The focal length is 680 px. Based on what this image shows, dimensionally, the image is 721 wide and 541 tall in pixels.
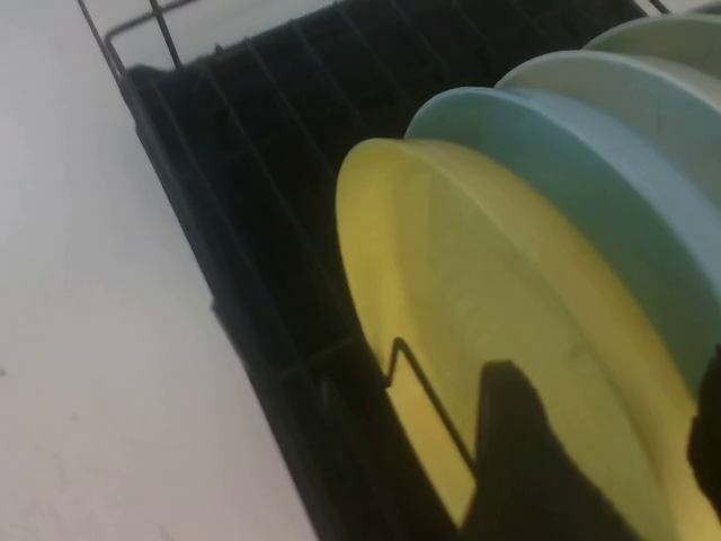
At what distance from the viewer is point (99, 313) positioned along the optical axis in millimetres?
366

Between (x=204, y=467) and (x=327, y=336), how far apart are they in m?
0.085

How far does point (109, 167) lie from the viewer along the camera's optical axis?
412 millimetres

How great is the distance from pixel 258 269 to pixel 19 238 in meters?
0.150

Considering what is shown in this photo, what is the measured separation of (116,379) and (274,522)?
0.359 feet

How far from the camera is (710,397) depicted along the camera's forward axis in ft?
0.378

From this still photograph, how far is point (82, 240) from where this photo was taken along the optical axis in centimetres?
38.8

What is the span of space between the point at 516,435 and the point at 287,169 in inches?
11.90

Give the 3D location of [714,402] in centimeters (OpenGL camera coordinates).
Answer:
(6.0, -2.1, -11.4)

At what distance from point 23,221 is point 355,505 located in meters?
0.253

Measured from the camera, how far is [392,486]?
0.292 meters

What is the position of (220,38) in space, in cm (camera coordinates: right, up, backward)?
(-8.5, 15.6, -44.6)

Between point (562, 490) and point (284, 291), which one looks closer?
point (562, 490)

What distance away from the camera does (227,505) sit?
31.6cm

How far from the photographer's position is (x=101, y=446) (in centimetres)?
33.2

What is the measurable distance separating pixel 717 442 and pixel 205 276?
28.9 cm

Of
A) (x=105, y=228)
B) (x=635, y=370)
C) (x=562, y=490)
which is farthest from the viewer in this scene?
(x=105, y=228)

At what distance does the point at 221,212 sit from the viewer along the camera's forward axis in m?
0.362

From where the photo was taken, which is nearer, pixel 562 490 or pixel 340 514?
pixel 562 490

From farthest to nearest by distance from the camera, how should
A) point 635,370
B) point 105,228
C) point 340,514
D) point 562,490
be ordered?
1. point 105,228
2. point 340,514
3. point 635,370
4. point 562,490

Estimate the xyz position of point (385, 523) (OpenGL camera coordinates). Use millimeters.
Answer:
(14, -103, -286)

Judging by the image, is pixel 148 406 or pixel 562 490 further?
pixel 148 406

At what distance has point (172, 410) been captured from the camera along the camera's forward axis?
0.339 m
